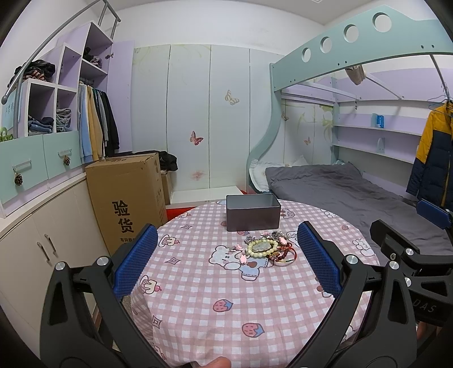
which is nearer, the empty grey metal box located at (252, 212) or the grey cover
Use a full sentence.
Of the empty grey metal box located at (252, 212) and the grey cover, nearest the camera position is the empty grey metal box.
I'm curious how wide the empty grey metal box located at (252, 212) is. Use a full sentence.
Width-wise, the empty grey metal box located at (252, 212) comes in at 5.5 in.
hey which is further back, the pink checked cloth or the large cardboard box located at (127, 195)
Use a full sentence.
Measured from the camera, the farther of the pink checked cloth and the large cardboard box located at (127, 195) is the large cardboard box.
